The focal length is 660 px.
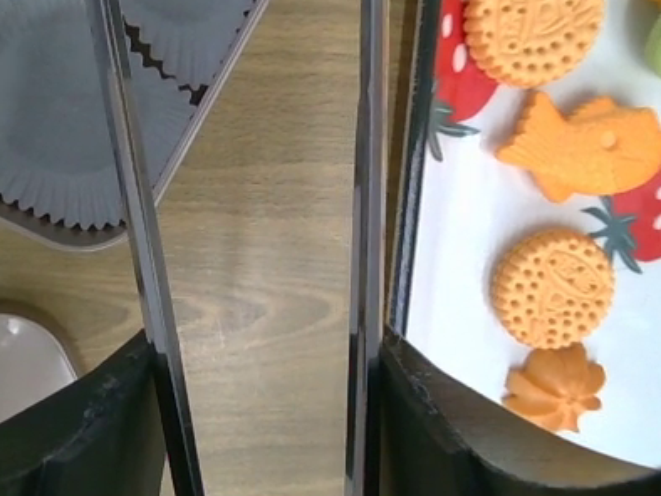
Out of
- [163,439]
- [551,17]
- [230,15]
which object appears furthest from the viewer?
[551,17]

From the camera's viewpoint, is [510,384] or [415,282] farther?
[510,384]

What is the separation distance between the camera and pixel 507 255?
0.856 feet

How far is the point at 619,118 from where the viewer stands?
0.24 metres

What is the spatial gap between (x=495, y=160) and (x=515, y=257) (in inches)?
1.50

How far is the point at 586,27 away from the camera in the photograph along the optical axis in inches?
9.22

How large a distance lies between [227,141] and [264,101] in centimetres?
1.9

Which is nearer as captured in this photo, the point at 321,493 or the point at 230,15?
the point at 230,15

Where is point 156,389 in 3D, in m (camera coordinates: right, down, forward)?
(-0.034, 0.027, 0.124)

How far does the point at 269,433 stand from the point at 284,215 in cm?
9.3

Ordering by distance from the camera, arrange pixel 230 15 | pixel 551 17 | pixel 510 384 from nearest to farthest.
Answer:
pixel 230 15 < pixel 551 17 < pixel 510 384

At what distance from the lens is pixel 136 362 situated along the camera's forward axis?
0.376 ft

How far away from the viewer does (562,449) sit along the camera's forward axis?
8.1 centimetres

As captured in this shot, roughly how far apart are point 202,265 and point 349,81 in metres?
0.09

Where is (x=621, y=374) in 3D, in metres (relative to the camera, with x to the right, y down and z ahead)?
(0.126, 0.055, 0.295)

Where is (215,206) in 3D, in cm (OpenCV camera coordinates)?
(-4.2, -1.5, 23.7)

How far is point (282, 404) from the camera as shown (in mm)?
267

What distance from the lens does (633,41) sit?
251 millimetres

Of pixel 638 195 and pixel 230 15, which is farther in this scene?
pixel 638 195

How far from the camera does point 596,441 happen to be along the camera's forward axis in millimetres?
303

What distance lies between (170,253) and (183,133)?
0.06m

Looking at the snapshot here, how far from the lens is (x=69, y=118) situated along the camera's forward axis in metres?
0.21

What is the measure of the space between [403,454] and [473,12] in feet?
0.55
